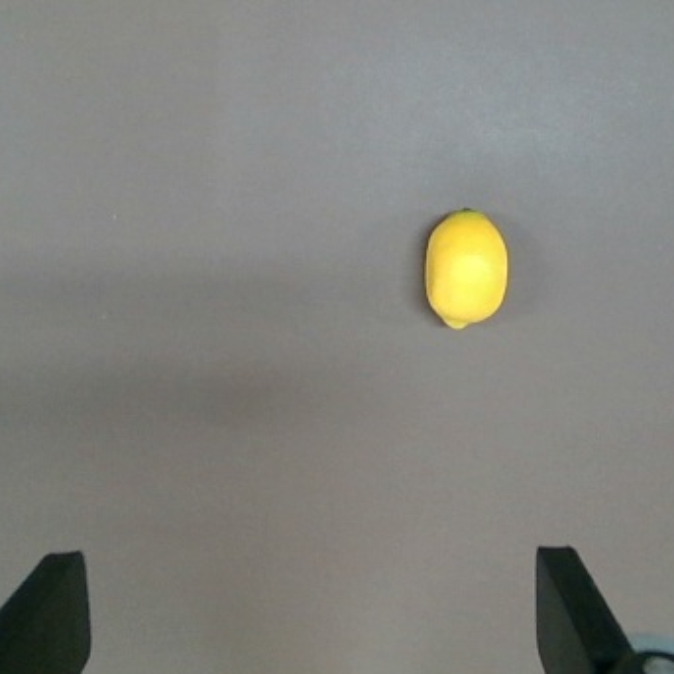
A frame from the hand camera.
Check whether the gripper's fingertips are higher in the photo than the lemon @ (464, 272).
No.
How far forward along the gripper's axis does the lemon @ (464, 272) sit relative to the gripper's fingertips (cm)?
That'd be 39.7 centimetres.
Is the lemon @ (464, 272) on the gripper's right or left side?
The answer is right.
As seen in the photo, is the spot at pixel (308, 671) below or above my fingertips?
The spot at pixel (308, 671) appears below the fingertips in the photo.
